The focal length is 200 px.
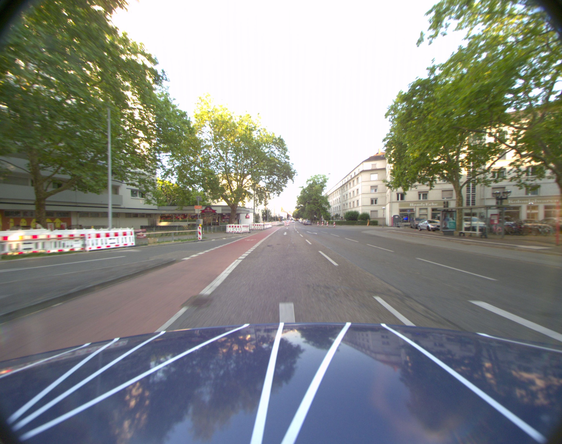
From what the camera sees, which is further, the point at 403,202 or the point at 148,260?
the point at 403,202

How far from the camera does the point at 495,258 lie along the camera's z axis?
905 cm

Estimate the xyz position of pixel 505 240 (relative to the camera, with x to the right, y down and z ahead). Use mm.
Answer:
(16009, 1163, 14171)

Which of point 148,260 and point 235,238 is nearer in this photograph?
point 148,260

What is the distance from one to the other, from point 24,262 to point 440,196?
48.2m

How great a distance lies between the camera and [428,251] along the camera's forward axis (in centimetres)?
1082

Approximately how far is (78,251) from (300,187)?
57.6m

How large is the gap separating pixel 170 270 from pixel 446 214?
70.7ft

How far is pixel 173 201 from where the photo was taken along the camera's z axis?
7049 centimetres

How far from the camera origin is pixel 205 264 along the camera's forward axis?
300 inches

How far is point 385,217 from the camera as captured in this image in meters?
47.0

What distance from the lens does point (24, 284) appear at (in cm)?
528

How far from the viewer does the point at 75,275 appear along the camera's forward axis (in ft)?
20.3

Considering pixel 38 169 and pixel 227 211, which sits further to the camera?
pixel 227 211

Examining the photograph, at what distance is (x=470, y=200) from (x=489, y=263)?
36151 millimetres

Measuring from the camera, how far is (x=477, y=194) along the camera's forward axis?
1317 inches

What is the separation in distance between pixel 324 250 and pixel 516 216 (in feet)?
154

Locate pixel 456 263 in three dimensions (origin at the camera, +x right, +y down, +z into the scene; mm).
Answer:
(6641, 1507, 7512)

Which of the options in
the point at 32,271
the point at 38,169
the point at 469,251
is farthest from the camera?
the point at 38,169

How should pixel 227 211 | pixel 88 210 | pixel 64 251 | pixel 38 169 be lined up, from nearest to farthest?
pixel 64 251, pixel 38 169, pixel 88 210, pixel 227 211

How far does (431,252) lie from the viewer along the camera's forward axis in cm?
1026

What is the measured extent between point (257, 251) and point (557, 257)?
45.9 ft

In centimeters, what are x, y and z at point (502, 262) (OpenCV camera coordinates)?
(927, 160, 829)
